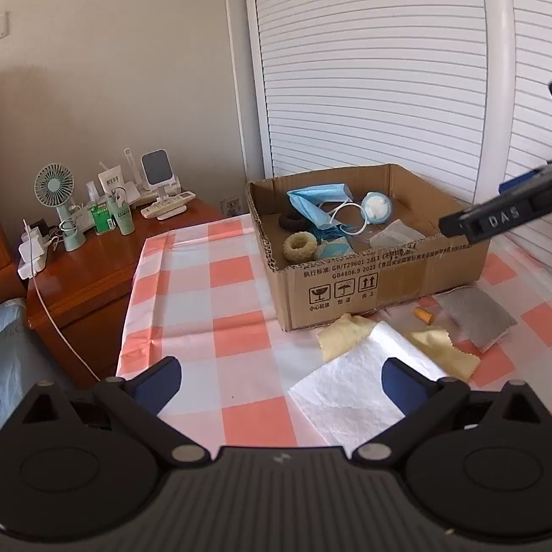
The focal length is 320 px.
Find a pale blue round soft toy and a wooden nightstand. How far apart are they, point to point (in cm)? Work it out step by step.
Pale blue round soft toy: pixel (378, 207), depth ~ 41.1 cm
Wooden nightstand: pixel (85, 284), depth ~ 52.0 cm
Offset across the image ~ 51.5 cm
Depth offset = 52.0 - 41.1 = 10.9 cm
Distance = sqrt(offset across the image**2 + depth offset**2) = sqrt(51.5**2 + 10.9**2) = 52.6 cm
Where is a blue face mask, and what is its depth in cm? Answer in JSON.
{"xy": [305, 200], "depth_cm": 43.2}
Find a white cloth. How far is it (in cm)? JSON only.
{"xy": [342, 397], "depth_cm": 24.7}
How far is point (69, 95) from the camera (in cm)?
59.9
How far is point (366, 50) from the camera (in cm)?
54.1
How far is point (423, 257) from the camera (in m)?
0.291
